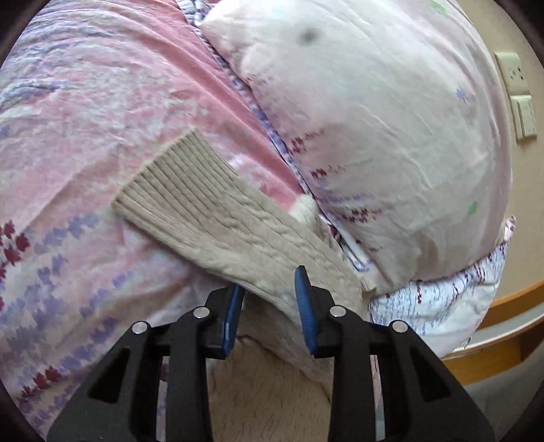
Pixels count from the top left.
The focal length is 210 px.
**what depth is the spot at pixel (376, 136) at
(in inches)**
6.0 in

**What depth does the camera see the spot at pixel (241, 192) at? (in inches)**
5.4 in

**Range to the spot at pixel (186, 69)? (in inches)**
5.2 in

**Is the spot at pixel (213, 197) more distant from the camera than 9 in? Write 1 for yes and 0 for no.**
0

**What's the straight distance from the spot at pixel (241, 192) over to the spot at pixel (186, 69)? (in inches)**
4.9 in

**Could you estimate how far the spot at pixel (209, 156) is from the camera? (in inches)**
5.1 in

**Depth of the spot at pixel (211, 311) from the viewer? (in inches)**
3.1 in

